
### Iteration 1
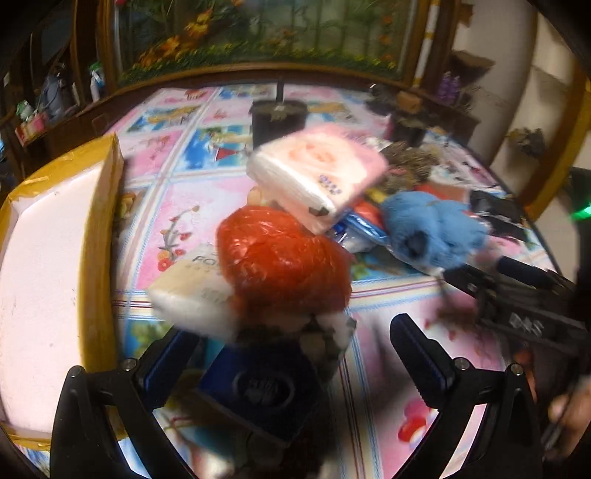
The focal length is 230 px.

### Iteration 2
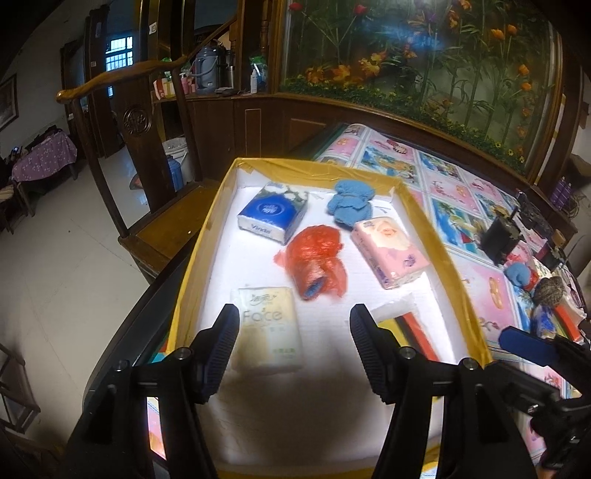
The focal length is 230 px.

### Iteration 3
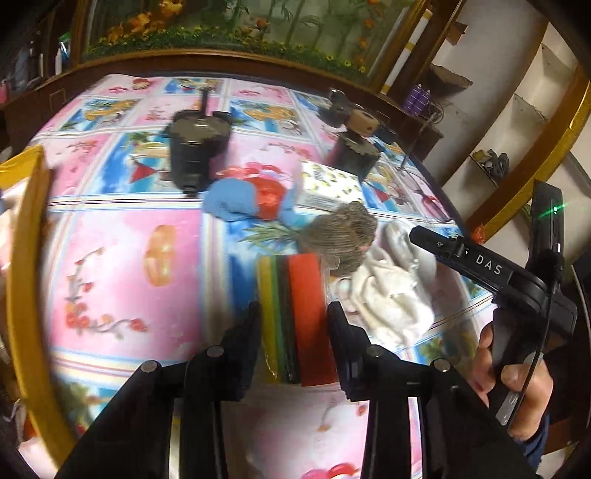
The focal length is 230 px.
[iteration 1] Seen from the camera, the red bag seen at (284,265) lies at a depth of 9.0 cm.
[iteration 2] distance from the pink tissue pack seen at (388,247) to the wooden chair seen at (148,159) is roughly 71.0 cm
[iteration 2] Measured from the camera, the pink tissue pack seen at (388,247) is 21.1 cm away.
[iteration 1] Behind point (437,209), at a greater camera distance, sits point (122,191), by 9.6 cm.
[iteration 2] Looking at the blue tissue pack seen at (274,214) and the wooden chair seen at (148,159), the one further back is the wooden chair.
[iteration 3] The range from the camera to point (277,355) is 10.9 cm.
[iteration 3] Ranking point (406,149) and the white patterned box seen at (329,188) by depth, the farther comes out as point (406,149).
